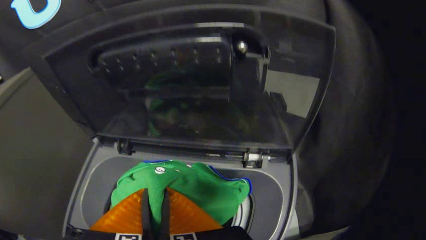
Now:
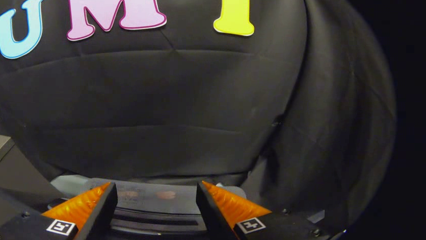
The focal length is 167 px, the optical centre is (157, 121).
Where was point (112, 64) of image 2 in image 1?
[138, 8]
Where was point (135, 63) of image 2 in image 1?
[158, 4]
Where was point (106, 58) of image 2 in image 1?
[132, 4]
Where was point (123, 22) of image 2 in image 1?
out of view
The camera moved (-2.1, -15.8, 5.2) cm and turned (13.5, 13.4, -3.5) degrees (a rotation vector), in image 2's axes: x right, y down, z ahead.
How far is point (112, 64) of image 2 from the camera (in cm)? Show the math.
In image 1: (138, 8)
Lens distortion: too large to triangulate
Depth by eye ≈ 53.6 cm
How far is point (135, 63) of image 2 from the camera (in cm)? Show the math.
In image 1: (158, 4)
Lens distortion: too large to triangulate
Depth by eye ≈ 53.7 cm
